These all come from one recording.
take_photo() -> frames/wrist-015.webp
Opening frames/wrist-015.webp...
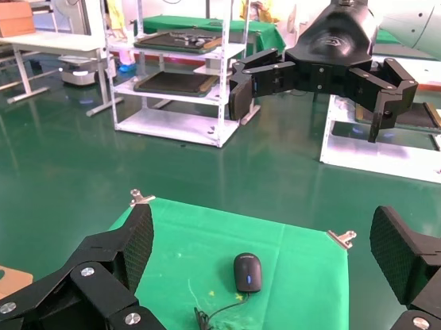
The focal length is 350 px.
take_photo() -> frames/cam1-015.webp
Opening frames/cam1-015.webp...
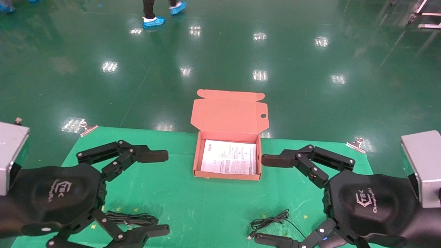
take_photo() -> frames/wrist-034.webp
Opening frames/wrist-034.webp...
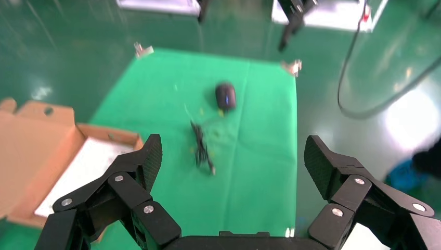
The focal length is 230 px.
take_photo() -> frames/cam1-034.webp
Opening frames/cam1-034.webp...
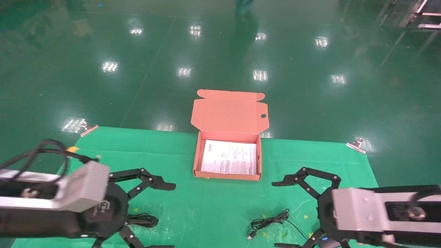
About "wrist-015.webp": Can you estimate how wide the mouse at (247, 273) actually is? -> The mouse at (247, 273) has a width of 0.059 m.
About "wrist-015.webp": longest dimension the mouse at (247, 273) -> The maximum extent of the mouse at (247, 273) is roughly 0.086 m.
